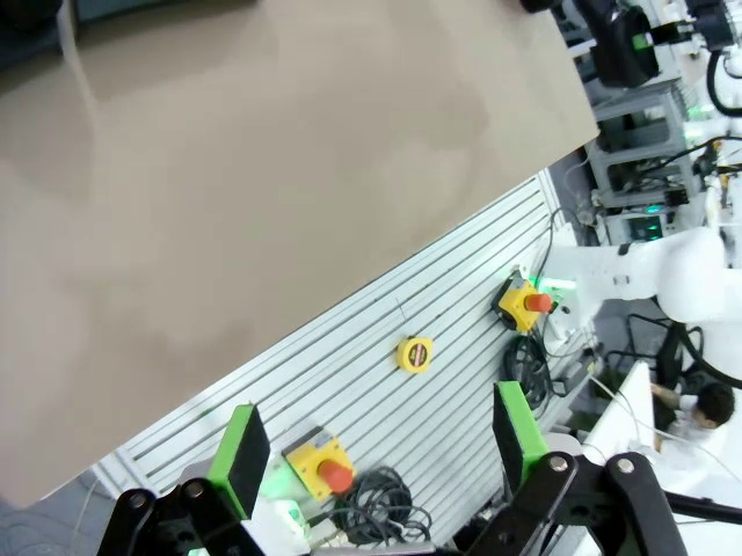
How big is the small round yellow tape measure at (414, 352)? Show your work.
True size ≈ 5.8 cm
Edge pixels: (414, 337), (414, 372)
Size in pixels = 372 − 337 = 35 px
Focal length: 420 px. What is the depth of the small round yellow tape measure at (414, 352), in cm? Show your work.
Distance from the camera = focal length × true size / size in pixels = 420 × 5.8 / 35 = 69.6 cm
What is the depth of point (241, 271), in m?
0.42
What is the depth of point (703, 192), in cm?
189.5
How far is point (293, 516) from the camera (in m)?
0.55
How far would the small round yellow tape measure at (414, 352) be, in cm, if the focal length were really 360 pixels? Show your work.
Distance from the camera = focal length × true size / size in pixels = 360 × 5.8 / 35 = 59.7 cm
